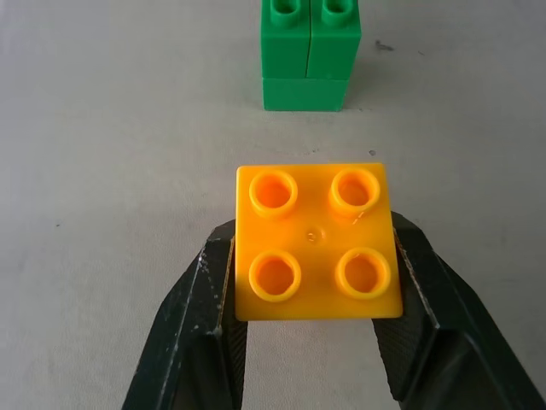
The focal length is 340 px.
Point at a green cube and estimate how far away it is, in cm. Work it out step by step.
Location: (285, 17)
Edge pixels: (261, 39), (309, 39)
Size in pixels = 309 − 261 = 48 px
True size ≈ 1.5 cm
Distance from the camera = focal length × true size / size in pixels = 340 × 1.5 / 48 = 10.6 cm
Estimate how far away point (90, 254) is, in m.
0.117
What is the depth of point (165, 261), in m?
0.115
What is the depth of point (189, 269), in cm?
7.2
